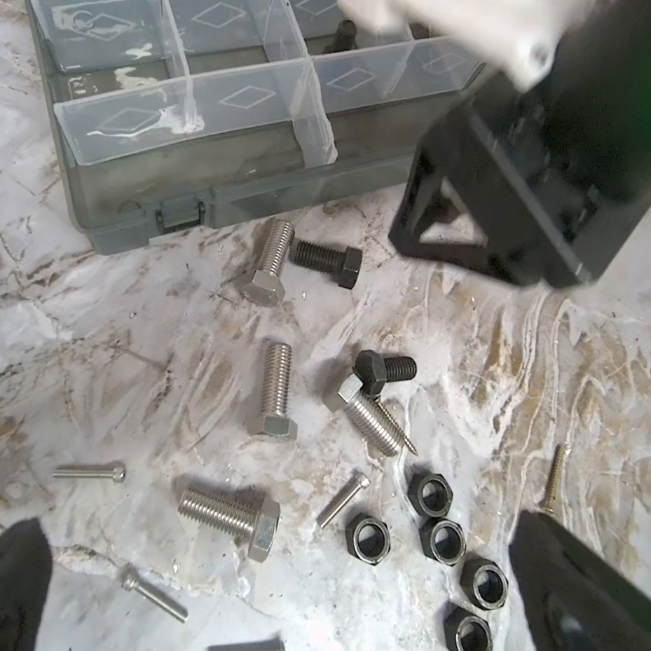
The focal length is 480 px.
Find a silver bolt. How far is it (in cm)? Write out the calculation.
Pixel: (132, 582)
Edge pixels: (123, 574), (184, 621)
Size in the image = sqrt((184 - 123)^2 + (621 - 574)^2) = 77 px
Physical size: about 3.7 cm
Distance = focal length * physical size / size in the image = 480 * 3.7 / 77 = 23.1 cm
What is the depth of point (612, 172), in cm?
14.4
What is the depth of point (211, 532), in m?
0.248
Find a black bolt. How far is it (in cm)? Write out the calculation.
Pixel: (323, 258)
Edge pixels: (293, 249), (359, 271)
Size in the image = sqrt((359 - 293)^2 + (271 - 249)^2) = 70 px
Physical size: about 4.2 cm
Distance = focal length * physical size / size in the image = 480 * 4.2 / 70 = 28.8 cm
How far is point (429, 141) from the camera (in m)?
0.164
